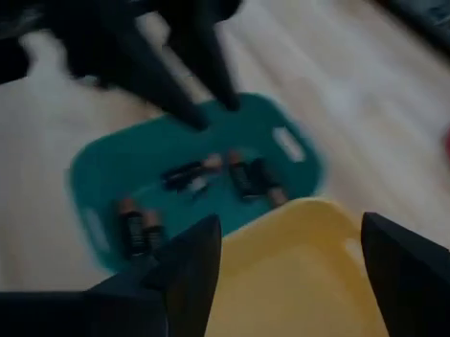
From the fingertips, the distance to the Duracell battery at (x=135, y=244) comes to 0.146 m.
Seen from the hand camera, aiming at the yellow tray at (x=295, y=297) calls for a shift down.
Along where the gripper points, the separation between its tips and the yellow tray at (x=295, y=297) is 0.079 m.
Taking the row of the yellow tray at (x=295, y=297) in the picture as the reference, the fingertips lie above it.
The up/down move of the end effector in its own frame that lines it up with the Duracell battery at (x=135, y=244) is 0.066 m down.
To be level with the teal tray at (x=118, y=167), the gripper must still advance 0.113 m.
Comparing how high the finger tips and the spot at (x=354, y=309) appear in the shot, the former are higher.
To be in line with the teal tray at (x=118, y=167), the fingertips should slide 0.110 m to the left.
